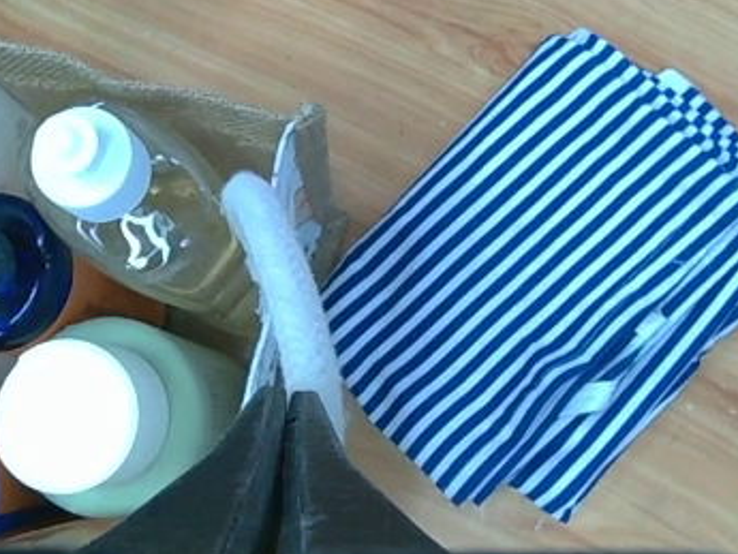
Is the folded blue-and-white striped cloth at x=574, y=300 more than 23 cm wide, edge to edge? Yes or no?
No

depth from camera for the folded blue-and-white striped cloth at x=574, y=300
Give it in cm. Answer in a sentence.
The folded blue-and-white striped cloth at x=574, y=300 sits 38 cm from the camera.

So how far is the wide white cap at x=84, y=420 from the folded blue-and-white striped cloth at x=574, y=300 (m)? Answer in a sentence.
Between the wide white cap at x=84, y=420 and the folded blue-and-white striped cloth at x=574, y=300, the distance is 0.23 m.

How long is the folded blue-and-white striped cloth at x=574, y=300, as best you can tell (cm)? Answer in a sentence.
Measured end to end, the folded blue-and-white striped cloth at x=574, y=300 is approximately 22 cm.

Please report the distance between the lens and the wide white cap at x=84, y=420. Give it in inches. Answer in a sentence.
The wide white cap at x=84, y=420 appears at a camera distance of 10 in.

